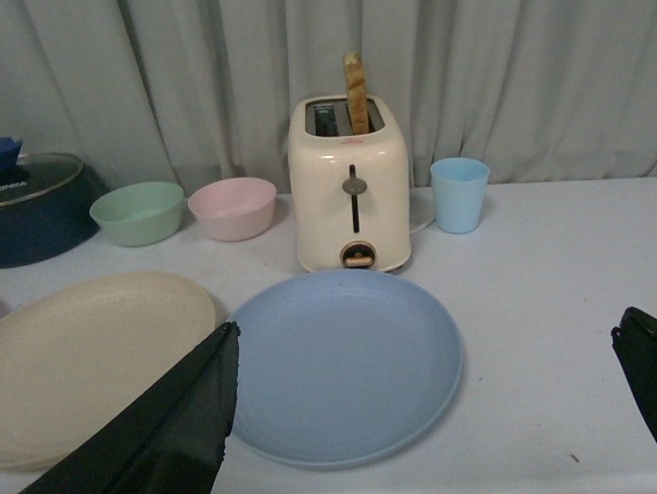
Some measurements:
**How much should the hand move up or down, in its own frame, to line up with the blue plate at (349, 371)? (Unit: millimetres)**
262 mm down

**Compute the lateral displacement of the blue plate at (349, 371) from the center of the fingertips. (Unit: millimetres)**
29 mm to the left

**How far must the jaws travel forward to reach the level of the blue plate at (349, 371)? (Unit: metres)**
0.222 m

